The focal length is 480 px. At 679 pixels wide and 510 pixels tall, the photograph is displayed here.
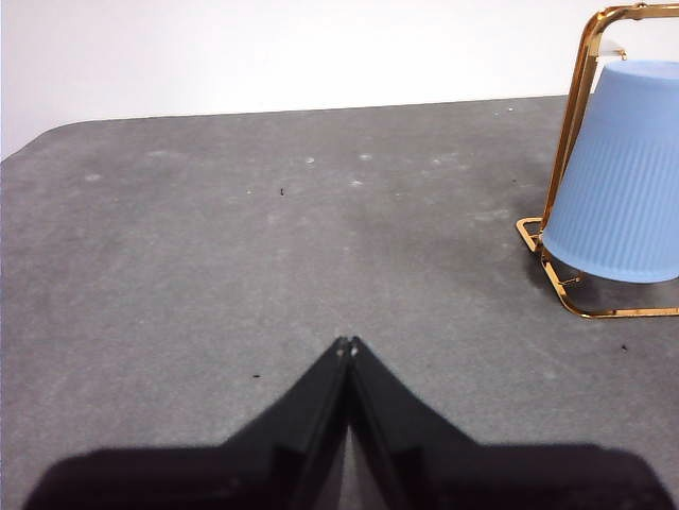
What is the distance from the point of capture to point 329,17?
656mm

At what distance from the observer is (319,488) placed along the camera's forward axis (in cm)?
8.8

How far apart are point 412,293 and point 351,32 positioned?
1.546ft

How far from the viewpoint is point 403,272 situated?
36.1 centimetres

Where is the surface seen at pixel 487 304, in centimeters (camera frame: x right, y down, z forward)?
(9.5, 3.3, 32.7)

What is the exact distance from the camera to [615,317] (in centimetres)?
31.2

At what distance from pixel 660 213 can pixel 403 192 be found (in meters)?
0.249

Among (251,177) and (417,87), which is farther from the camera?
(417,87)

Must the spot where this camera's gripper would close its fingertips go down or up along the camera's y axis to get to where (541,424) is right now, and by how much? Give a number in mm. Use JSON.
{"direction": "down", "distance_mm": 59}

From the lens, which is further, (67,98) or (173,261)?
(67,98)

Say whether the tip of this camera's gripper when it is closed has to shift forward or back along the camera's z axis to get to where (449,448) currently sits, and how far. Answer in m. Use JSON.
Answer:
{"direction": "back", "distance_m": 0.076}

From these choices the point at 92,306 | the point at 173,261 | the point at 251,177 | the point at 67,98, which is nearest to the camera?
the point at 92,306

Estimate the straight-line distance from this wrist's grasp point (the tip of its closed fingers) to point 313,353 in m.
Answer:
0.165

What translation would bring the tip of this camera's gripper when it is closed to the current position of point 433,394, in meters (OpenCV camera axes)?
(0.047, 0.049, 0.132)

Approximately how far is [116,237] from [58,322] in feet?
0.359

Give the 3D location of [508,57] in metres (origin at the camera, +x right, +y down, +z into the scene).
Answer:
(0.233, -0.286, 0.700)

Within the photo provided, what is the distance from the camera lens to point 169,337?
0.310m

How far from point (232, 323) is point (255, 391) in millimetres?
62

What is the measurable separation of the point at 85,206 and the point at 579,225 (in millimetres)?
432

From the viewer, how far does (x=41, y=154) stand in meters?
0.597

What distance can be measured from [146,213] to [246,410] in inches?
10.46

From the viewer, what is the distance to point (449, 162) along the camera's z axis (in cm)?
53.3

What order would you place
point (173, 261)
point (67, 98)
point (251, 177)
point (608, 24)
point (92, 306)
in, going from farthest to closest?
point (67, 98)
point (251, 177)
point (173, 261)
point (92, 306)
point (608, 24)

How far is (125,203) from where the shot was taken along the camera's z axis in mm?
472

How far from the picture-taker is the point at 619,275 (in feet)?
0.889

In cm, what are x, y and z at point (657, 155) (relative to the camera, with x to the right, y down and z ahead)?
(15.5, -5.0, 24.2)

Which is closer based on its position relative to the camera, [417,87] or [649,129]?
[649,129]
